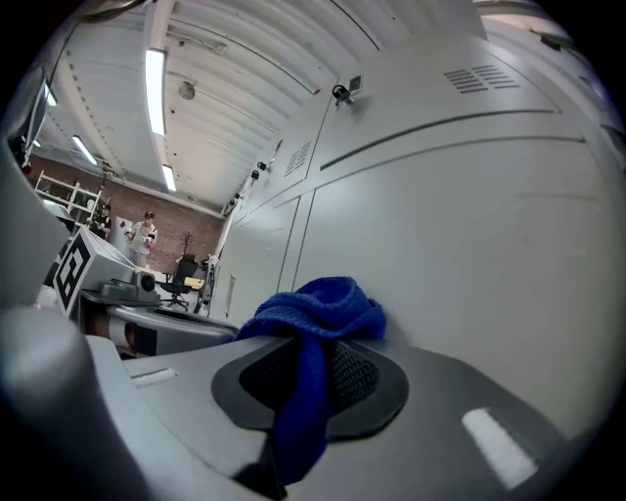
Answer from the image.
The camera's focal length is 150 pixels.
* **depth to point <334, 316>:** 85mm
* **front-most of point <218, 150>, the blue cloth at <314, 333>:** The blue cloth at <314, 333>
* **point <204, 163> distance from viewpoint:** 2245mm
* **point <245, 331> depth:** 91mm
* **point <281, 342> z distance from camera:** 77mm
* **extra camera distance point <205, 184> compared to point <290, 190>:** 2768mm
